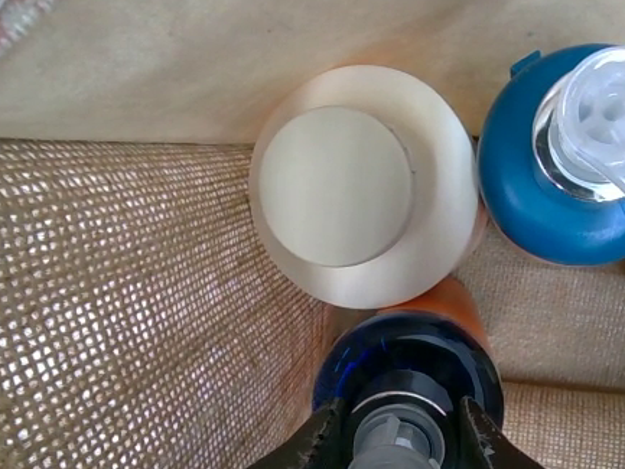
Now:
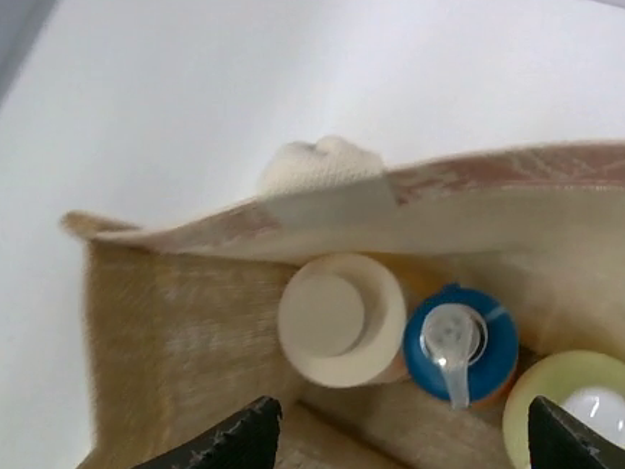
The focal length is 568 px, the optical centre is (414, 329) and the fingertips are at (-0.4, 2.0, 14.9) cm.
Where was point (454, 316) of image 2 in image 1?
[620, 75]
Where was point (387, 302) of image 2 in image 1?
[427, 125]
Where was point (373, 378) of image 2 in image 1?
[455, 266]
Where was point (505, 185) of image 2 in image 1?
out of view
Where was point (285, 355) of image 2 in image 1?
[292, 291]
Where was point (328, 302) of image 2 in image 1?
[342, 163]
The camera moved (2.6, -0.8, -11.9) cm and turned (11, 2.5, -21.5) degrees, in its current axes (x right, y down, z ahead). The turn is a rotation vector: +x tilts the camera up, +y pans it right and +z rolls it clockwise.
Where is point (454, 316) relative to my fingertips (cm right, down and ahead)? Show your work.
Same point in image 1: (620, 75)
Lens distortion: small
Without the rotation = (620, 75) rotated by (-11, -2.5, 21.5) degrees = (637, 278)
Disparity in x = 637 - 454 = 183 px
Pixels from centre = 637 - 414 = 223 px
Depth = (focal length * move right - pixels from centre * move ahead) / disparity = (568 * 2.6 - 223 * (-11.9)) / 183 = (1476.8 - (-2653.7)) / 183 = 4130.5 / 183 = 22.6 cm
Right of the camera = (x - centre x) * depth / focal length = (454 - 414) * 22.6 / 568 = 1.6 cm
Down from the camera = (y - centre y) * depth / focal length = (316 - 329) * 22.6 / 568 = -0.5 cm
From the fingertips = (right, down, depth) - fingertips = (1.6, -0.5, 22.6) - (-0.4, 2.0, 14.9) = (2.0, -2.5, 7.7) cm
Would closing now pinch that exact spot? no
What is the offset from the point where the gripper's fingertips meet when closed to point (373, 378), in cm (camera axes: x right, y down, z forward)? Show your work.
Same point in image 1: (455, 266)
Lens distortion: small
Without the rotation = (455, 266) rotated by (-11, -2.5, 21.5) degrees = (431, 388)
Disparity in x = 431 - 373 = 58 px
Pixels from centre = 431 - 414 = 17 px
Depth = (focal length * move right - pixels from centre * move ahead) / disparity = (568 * 2.6 - 17 * (-11.9)) / 58 = (1476.8 - (-202.3)) / 58 = 1679.1 / 58 = 28.9 cm
Right of the camera = (x - centre x) * depth / focal length = (373 - 414) * 28.9 / 568 = -2.1 cm
Down from the camera = (y - centre y) * depth / focal length = (378 - 329) * 28.9 / 568 = 2.5 cm
From the fingertips = (right, down, depth) - fingertips = (-2.1, 2.5, 28.9) - (-0.4, 2.0, 14.9) = (-1.7, 0.5, 14.0) cm
Would closing now pinch that exact spot? no
